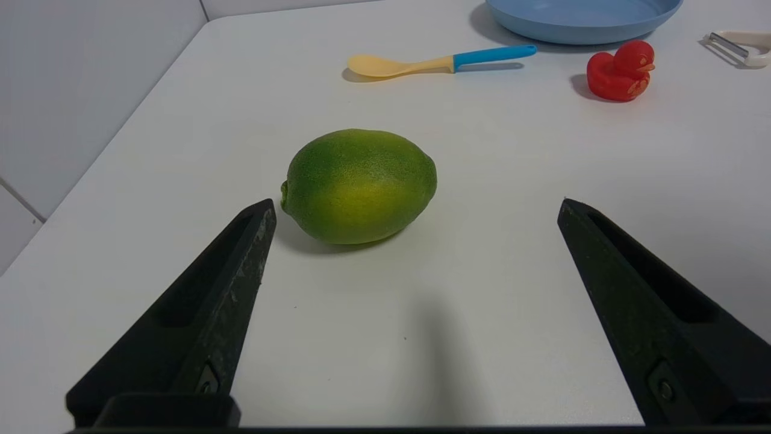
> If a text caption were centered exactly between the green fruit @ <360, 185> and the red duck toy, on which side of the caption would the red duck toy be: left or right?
right
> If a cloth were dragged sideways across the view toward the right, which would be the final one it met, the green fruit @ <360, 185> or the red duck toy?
the red duck toy
